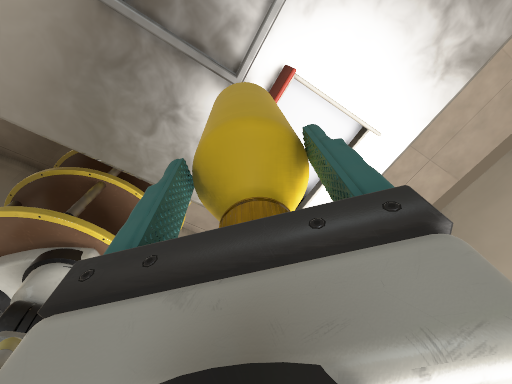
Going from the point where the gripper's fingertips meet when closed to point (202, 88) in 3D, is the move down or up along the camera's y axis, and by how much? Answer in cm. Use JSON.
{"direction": "up", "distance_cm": 18.4}

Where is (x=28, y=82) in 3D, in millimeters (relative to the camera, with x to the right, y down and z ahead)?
(-443, -213, 478)

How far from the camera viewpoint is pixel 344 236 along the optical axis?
62mm

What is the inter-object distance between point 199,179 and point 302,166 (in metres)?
0.07

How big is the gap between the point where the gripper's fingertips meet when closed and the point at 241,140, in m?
0.03

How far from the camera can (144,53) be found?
46.2 centimetres

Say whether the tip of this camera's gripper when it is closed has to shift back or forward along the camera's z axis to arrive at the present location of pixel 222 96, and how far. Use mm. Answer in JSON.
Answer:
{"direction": "forward", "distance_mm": 86}

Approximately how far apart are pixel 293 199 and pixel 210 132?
0.240 ft

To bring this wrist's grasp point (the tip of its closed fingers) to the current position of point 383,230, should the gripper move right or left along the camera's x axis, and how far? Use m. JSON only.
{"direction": "right", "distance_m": 0.039}

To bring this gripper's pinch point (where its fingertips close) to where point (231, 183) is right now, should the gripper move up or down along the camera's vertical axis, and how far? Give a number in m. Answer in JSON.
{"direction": "down", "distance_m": 0.021}

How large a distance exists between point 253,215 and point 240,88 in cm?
20.2

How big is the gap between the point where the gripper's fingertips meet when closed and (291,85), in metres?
0.37

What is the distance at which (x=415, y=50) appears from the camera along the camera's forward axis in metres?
0.48

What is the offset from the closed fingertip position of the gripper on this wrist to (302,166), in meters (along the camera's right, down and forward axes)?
(0.039, 0.009, -0.017)

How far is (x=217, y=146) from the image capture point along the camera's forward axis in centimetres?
15.7

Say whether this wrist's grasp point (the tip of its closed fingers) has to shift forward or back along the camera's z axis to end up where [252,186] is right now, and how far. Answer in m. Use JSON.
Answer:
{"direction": "back", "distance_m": 0.049}

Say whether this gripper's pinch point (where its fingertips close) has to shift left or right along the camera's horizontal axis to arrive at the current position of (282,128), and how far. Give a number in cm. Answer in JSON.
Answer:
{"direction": "right", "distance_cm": 2.5}

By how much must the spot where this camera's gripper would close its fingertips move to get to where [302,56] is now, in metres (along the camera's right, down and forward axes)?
(0.098, -0.238, 0.294)

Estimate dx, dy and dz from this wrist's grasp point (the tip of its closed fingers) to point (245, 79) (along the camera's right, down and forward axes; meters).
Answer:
(-0.014, -0.200, 0.310)

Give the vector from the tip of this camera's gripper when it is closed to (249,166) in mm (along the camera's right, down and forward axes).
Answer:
(4, 11, -42)
